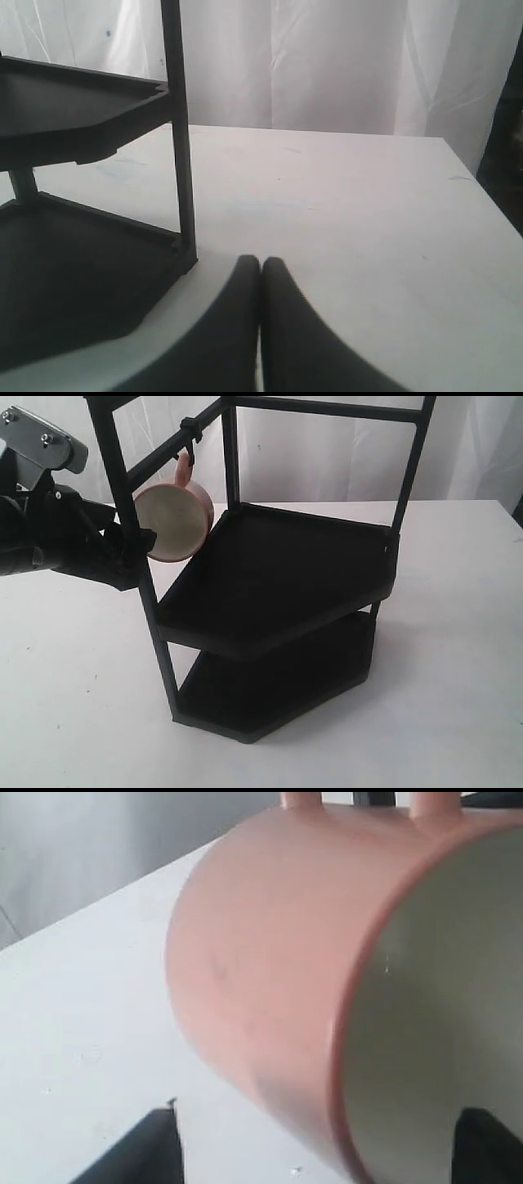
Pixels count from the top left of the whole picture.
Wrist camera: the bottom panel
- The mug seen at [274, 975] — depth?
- roughly 11.6 centimetres
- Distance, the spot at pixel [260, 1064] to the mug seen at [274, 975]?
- roughly 1.8 centimetres
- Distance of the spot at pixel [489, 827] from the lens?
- roughly 10.3 centimetres
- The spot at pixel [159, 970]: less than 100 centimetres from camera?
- yes
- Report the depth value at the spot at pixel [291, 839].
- roughly 13.8 centimetres
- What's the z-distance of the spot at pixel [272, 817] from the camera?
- roughly 15.5 centimetres
